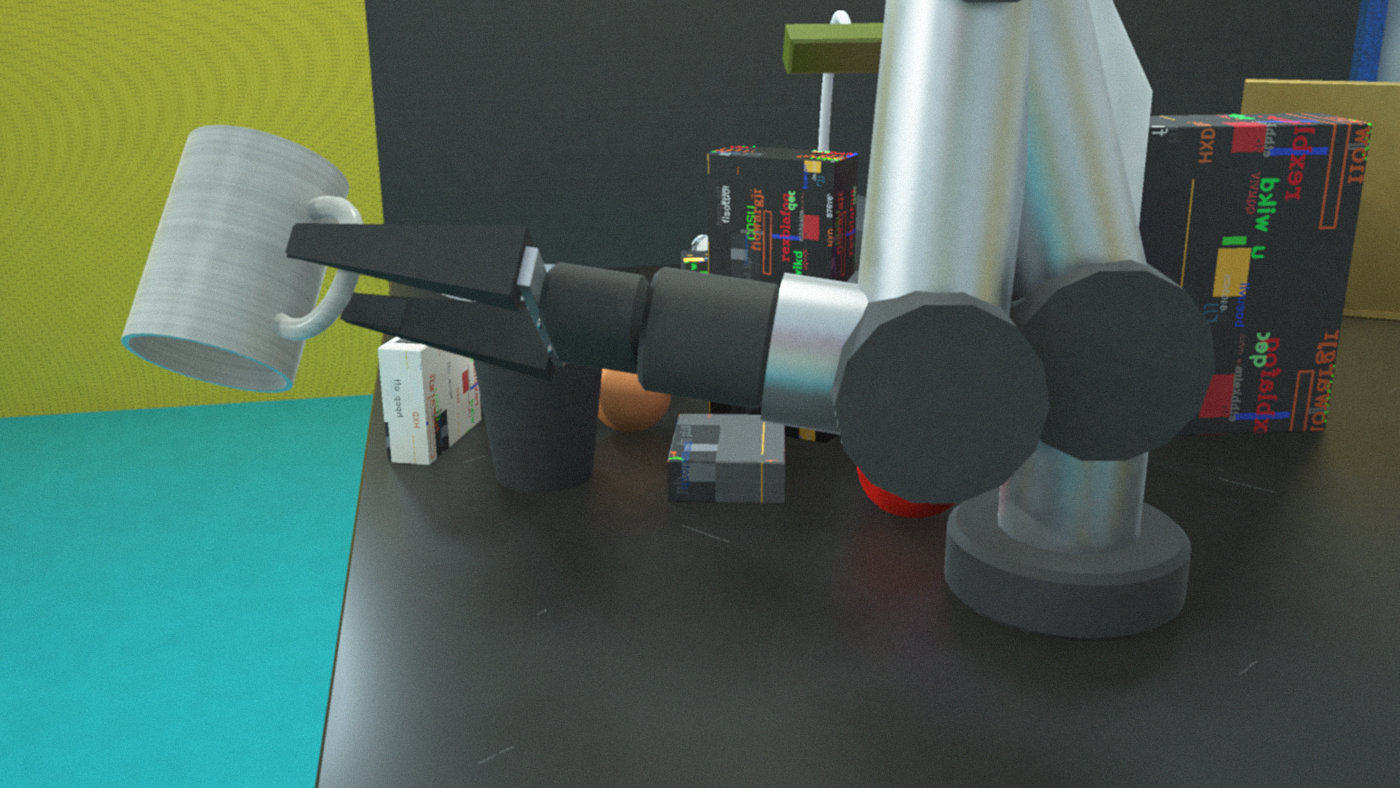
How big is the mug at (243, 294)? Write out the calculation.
Actual span ≈ 12.8 cm
Opposite edges: (214, 383), (294, 143)
Span in pixels = √((294 − 214)² + (383 − 143)²) = 253 px
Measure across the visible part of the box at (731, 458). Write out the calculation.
Actual span ≈ 6.8 cm
Opposite edges: (668, 457), (784, 459)
Span in pixels = √((784 − 668)² + (459 − 457)²) = 116 px
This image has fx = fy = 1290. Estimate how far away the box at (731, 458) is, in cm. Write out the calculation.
Distance = focal length × actual span ÷ span in pixels = 1290 × 6.8 ÷ 116 = 75.6 cm
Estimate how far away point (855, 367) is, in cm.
53.6
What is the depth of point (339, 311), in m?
0.577
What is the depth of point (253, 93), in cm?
321.3
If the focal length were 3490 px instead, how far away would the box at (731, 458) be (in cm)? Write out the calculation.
Distance = focal length × actual span ÷ span in pixels = 3490 × 6.8 ÷ 116 = 204.6 cm
